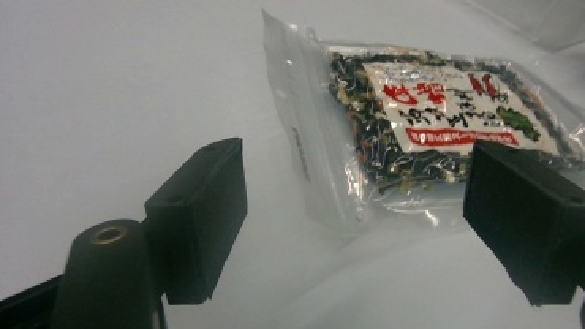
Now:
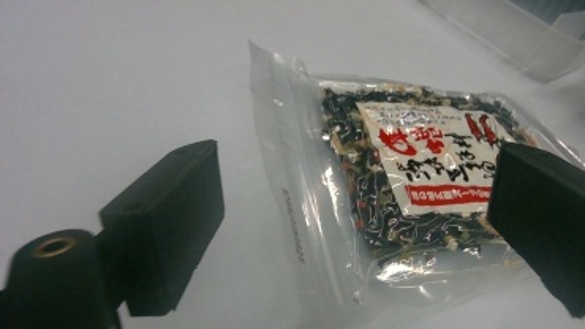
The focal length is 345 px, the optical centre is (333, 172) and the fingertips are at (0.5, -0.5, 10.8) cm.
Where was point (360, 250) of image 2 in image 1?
[362, 179]
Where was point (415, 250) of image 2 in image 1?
[413, 181]
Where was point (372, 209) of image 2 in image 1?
[374, 147]
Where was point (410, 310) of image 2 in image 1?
[408, 229]
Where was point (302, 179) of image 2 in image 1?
[311, 122]
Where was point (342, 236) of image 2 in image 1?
[346, 167]
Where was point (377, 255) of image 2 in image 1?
[378, 183]
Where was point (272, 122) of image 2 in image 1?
[284, 77]
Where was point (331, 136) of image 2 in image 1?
[337, 90]
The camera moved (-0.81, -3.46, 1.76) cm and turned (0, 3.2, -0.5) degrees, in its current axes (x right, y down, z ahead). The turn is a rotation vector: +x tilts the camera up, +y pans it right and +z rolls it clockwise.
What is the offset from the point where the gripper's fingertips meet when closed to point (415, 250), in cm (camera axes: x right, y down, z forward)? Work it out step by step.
Match in image 1: (413, 181)
Lens distortion: small
Without the rotation = (413, 181) rotated by (0, -3.2, 0.5) degrees = (393, 182)
Shift in y = 182 − 250 = -68 px
Pixels from centre = 182 − 172 = 10 px
Depth = (focal length × move down − pixels from centre × move ahead) / shift = (345 × (-3.46) − 10 × 1.76) / (-68) = (-1193.7 − 17.6) / (-68) = -1211.3 / (-68) = 17.8 cm
Right of the camera = (x − centre x) × depth / focal length = (415 − 333) × 17.8 / 345 = 4.2 cm
Down from the camera = (y − centre y) × depth / focal length = (250 − 172) × 17.8 / 345 = 4.0 cm
Offset = (right, down, depth) − fingertips = (4.2, 4.0, 17.8) − (0.5, -0.5, 10.8) = (3.7, 4.5, 7.0) cm
Between the fingers? no
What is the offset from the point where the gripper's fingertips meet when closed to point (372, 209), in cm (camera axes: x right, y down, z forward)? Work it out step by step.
Match in image 1: (374, 147)
Lens distortion: small
Without the rotation = (374, 147) rotated by (0, -3.2, 0.5) degrees = (355, 147)
Shift in y = 147 − 209 = -62 px
Pixels from centre = 147 − 172 = -25 px
Depth = (focal length × move down − pixels from centre × move ahead) / shift = (345 × (-3.46) − (-25) × 1.76) / (-62) = (-1193.7 − (-44)) / (-62) = -1149.7 / (-62) = 18.5 cm
Right of the camera = (x − centre x) × depth / focal length = (372 − 333) × 18.5 / 345 = 2.1 cm
Down from the camera = (y − centre y) × depth / focal length = (209 − 172) × 18.5 / 345 = 2.0 cm
Offset = (right, down, depth) − fingertips = (2.1, 2.0, 18.5) − (0.5, -0.5, 10.8) = (1.6, 2.5, 7.7) cm
Between the fingers? no
